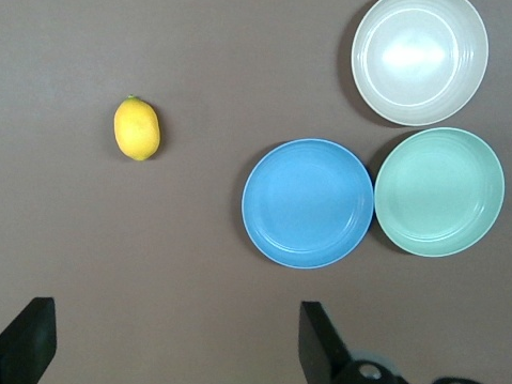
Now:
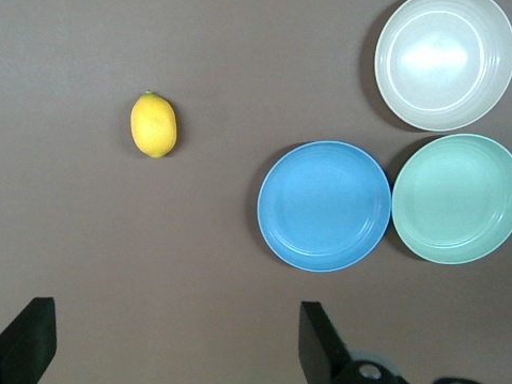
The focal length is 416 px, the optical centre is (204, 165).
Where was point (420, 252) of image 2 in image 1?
[405, 246]
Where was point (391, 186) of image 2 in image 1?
[373, 181]
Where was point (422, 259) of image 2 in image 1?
[407, 253]
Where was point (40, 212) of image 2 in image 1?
[28, 218]
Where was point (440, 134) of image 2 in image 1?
[419, 128]
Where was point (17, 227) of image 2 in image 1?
[6, 234]
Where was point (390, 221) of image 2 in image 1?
[374, 216]
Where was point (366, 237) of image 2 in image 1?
[350, 233]
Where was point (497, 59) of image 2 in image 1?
[471, 53]
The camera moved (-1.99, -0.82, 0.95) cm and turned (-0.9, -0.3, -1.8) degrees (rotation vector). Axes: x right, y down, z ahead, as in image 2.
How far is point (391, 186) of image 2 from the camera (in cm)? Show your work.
Same point in image 1: (373, 181)
Lens distortion: small
Without the rotation = (373, 181) rotated by (0.9, 0.3, 1.8) degrees = (375, 180)
Disparity in x = 375 - 391 = -16 px
Pixels from centre = 375 - 204 = 171 px
Depth = (focal length * move right - pixels from centre * move ahead) / disparity = (416 * (-1.99) - 171 * 0.95) / (-16) = (-827.84 - 162.45) / (-16) = -990.29 / (-16) = 61.9 cm
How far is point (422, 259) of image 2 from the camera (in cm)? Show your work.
Same point in image 1: (407, 253)
Lens distortion: small
Without the rotation = (407, 253) rotated by (0.9, 0.3, 1.8) degrees = (406, 253)
Disparity in x = 406 - 422 = -16 px
Pixels from centre = 406 - 204 = 202 px
Depth = (focal length * move right - pixels from centre * move ahead) / disparity = (416 * (-1.99) - 202 * 0.95) / (-16) = (-827.84 - 191.9) / (-16) = -1019.74 / (-16) = 63.7 cm
